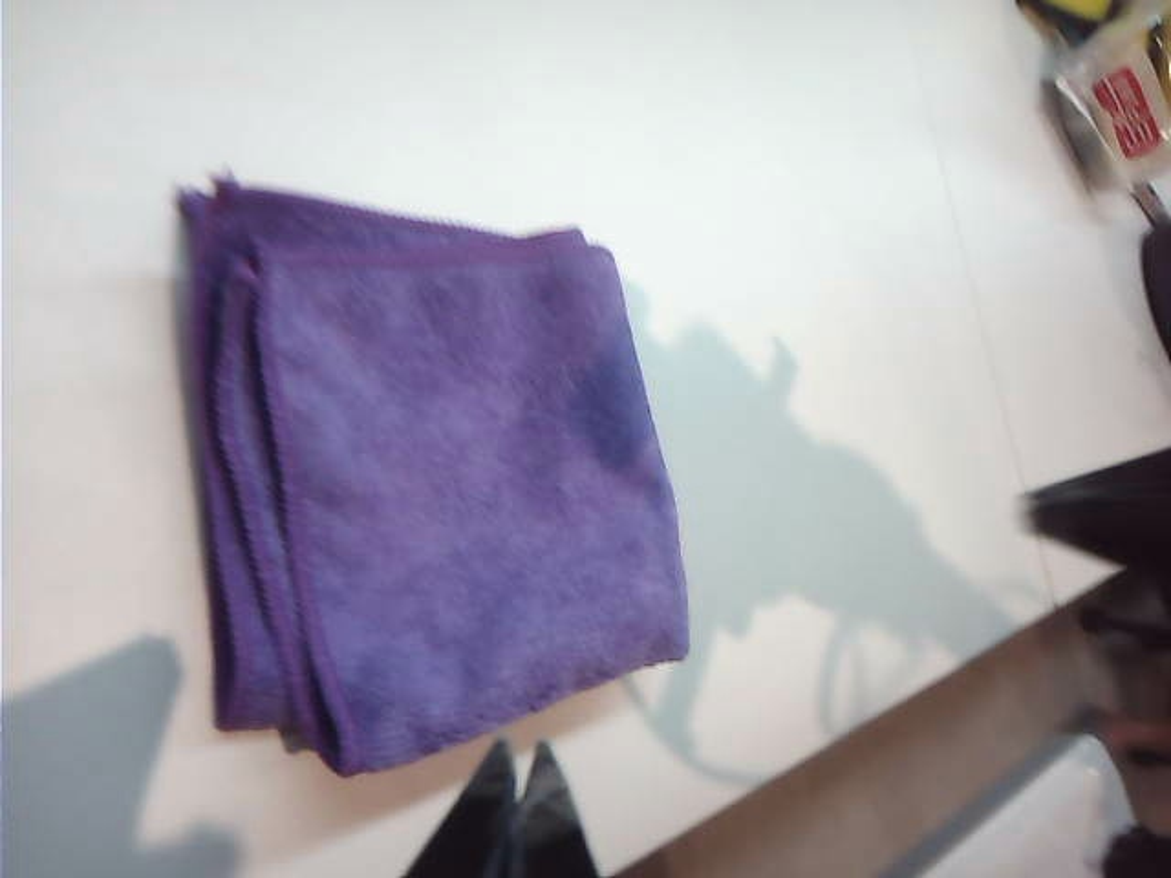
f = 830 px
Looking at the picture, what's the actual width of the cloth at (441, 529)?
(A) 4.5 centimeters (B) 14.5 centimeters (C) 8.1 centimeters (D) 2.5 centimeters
B
